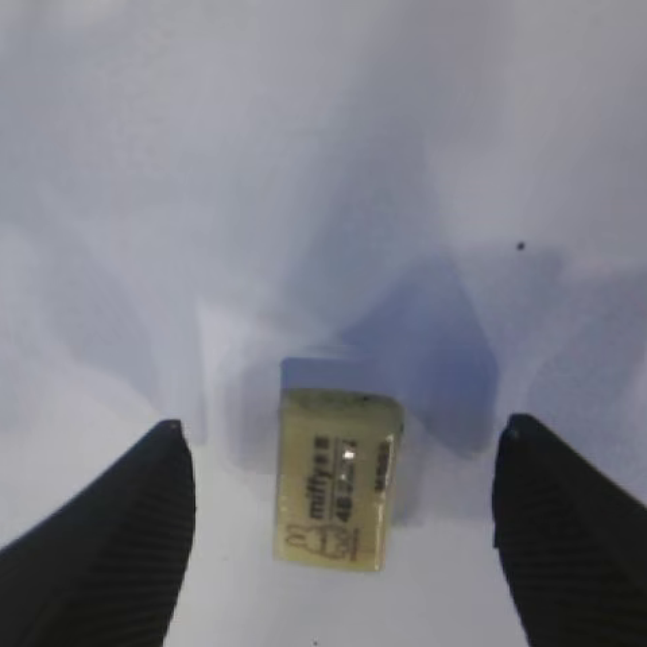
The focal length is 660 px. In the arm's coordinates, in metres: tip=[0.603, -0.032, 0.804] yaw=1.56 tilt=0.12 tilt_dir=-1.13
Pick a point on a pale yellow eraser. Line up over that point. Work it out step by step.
Pale yellow eraser: pixel (336, 475)
Spot straight below the gripper: (338, 435)
Offset right in the image ~ 0.000 m
Offset up in the image ~ -0.004 m
Image right, in the arm's axes = (cos(yaw), sin(yaw)) = (cos(1.56), sin(1.56)) = (0.011, 1.000)
Image up, in the arm's axes = (-sin(yaw), cos(yaw)) = (-1.000, 0.011)
Move = offset right * image right + offset up * image up = 0.000 * (0.011, 1.000) + (-0.004) * (-1.000, 0.011) = (0.004, 0.000) m
New position = tip + move = (0.603, -0.032) + (0.004, 0.000) = (0.607, -0.032) m
Length of the move = sqrt(0.004**2 + 0.000**2) = 0.004 m
Lined up before moving (within 0.02 m)? 0.004 < 0.02, so yes
